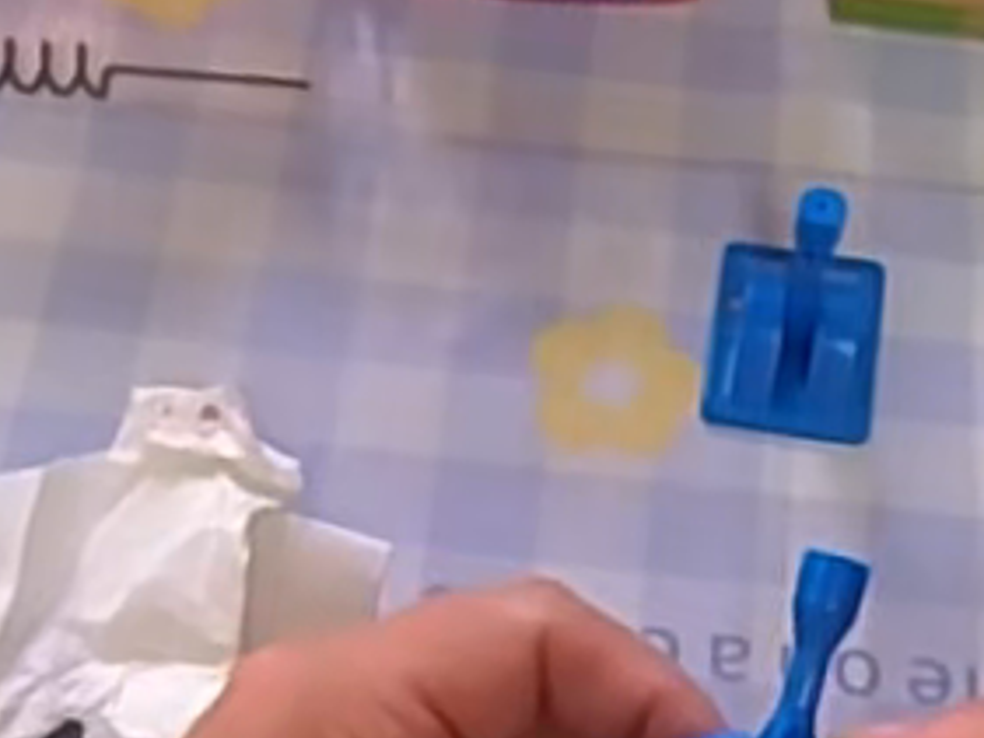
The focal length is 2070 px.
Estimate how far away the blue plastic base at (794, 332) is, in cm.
41.0
